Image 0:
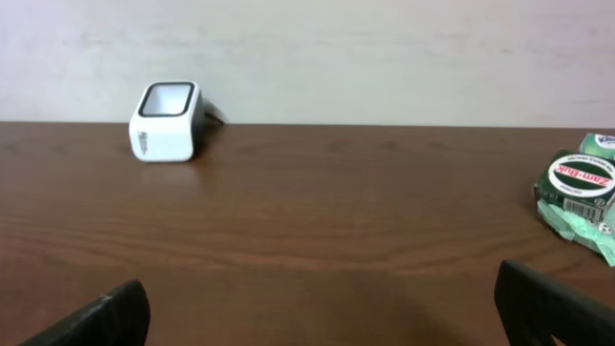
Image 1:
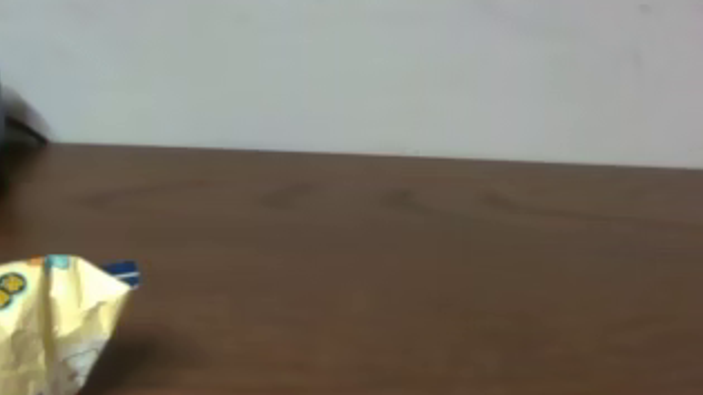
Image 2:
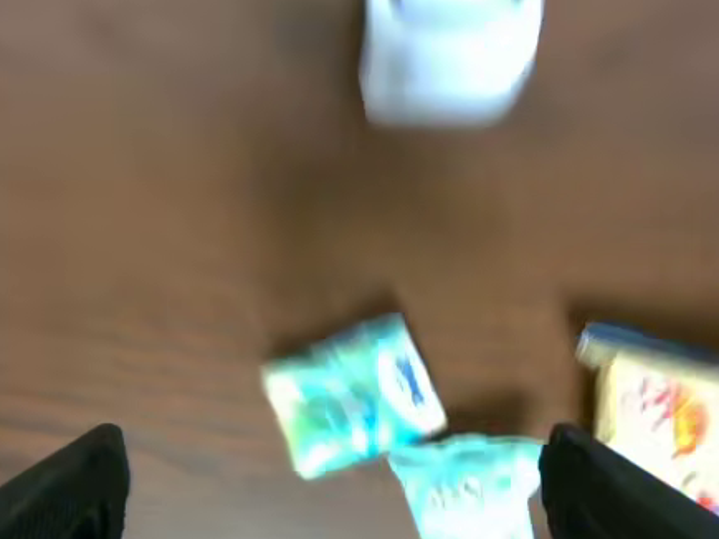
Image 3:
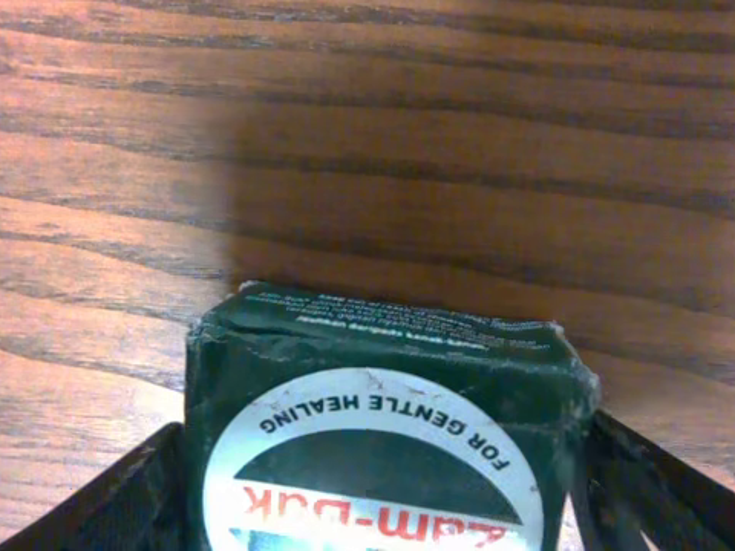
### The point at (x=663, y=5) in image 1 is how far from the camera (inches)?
The camera is 23.3 inches from the point at (x=663, y=5) in image 1.

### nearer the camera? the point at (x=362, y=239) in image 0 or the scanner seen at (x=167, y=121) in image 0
The closer one is the point at (x=362, y=239) in image 0.

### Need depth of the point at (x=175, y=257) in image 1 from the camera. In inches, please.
Roughly 17.7 inches from the viewpoint.

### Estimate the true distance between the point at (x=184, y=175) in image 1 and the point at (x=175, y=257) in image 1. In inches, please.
Looks like 4.7 inches.

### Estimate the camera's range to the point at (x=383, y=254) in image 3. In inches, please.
3.9 inches from the camera.

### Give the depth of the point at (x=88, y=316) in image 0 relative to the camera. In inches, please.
I'd estimate 2.8 inches.

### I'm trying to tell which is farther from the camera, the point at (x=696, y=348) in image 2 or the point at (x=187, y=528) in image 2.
The more distant is the point at (x=696, y=348) in image 2.

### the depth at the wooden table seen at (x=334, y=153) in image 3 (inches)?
Around 3.7 inches.

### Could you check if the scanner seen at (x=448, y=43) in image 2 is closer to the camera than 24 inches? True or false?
true

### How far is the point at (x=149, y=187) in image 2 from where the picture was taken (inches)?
11.1 inches from the camera.

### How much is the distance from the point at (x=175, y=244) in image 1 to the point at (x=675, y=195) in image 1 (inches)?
Best guess: 15.2 inches.

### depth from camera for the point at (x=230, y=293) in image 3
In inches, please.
That's 4.1 inches.

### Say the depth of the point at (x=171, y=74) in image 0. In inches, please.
The camera is 23.1 inches from the point at (x=171, y=74) in image 0.

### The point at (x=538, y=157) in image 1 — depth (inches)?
That's 25.1 inches.

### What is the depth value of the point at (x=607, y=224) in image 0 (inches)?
Roughly 12.9 inches.

